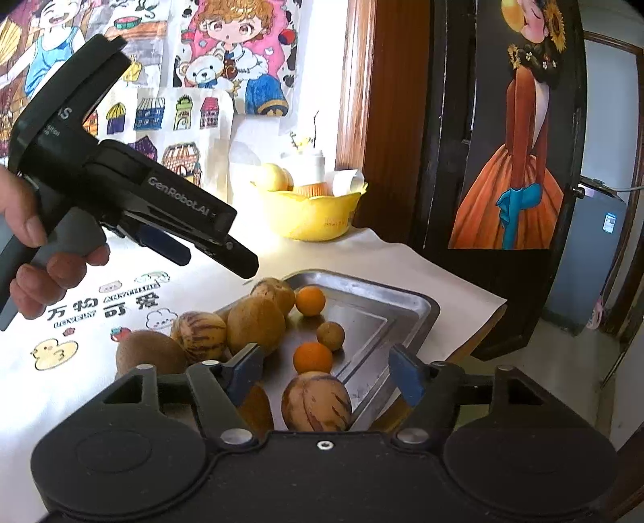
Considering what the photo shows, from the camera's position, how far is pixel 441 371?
0.291ft

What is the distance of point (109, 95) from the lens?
0.321 m

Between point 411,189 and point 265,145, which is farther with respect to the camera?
point 411,189

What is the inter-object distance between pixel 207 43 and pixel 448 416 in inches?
24.17

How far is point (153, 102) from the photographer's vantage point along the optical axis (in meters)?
0.384

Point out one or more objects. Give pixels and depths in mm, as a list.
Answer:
- kiwi (150, 352): 198 mm

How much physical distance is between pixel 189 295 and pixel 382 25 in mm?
616

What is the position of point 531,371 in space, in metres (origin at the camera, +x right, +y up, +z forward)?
(0.944, -0.433, 1.092)

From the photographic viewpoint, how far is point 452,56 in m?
0.560

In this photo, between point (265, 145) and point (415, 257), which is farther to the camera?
point (265, 145)

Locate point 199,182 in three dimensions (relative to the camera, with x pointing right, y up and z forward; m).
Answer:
(-0.234, 0.175, 0.505)

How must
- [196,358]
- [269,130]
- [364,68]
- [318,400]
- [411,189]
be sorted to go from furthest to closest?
[411,189]
[269,130]
[364,68]
[196,358]
[318,400]

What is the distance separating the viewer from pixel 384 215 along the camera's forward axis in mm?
682

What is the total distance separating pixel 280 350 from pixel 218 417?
0.218 m

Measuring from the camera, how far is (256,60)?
46.6cm

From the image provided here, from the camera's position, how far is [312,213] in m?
0.479

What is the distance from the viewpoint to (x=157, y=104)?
391 mm

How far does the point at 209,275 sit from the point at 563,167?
3.967 ft
